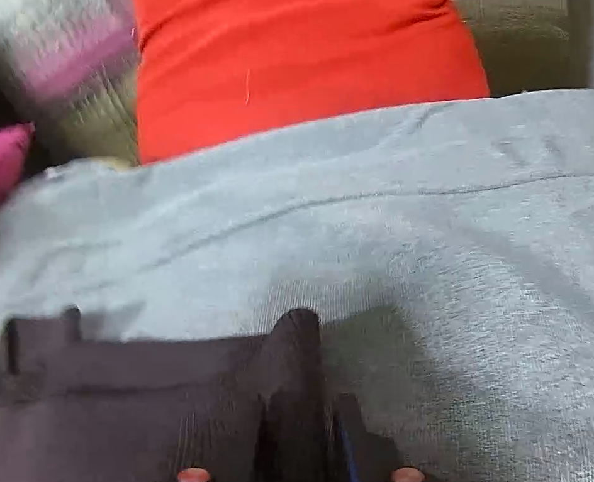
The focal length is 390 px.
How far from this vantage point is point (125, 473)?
0.116 metres

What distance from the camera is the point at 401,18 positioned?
11.44 inches

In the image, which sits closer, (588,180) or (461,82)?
(588,180)

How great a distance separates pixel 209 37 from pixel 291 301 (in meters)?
0.310

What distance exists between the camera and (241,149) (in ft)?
0.967

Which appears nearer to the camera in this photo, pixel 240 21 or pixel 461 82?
pixel 461 82

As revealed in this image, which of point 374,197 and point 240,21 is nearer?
point 374,197

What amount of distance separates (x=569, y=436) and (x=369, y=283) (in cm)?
10.5

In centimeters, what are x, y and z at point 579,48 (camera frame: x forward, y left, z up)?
(37.7, -37.8, 28.2)

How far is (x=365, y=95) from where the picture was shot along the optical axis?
30.6 cm

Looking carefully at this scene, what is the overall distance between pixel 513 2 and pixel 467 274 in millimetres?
431

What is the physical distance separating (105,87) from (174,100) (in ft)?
1.106

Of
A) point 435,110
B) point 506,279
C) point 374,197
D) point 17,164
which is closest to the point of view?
point 506,279

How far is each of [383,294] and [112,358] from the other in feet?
0.441

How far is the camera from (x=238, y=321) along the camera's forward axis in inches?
7.13

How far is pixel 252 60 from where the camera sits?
335 millimetres

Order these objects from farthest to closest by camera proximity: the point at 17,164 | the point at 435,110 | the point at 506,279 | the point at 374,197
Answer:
the point at 17,164 > the point at 435,110 > the point at 374,197 > the point at 506,279

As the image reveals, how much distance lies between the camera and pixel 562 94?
218mm

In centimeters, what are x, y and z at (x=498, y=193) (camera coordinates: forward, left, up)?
(17.8, -10.2, 2.7)

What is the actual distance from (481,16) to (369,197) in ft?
1.236

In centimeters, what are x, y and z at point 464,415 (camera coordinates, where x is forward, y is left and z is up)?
(11.2, -5.7, -5.7)

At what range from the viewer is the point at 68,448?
12.8 centimetres

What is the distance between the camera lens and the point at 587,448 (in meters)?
0.085
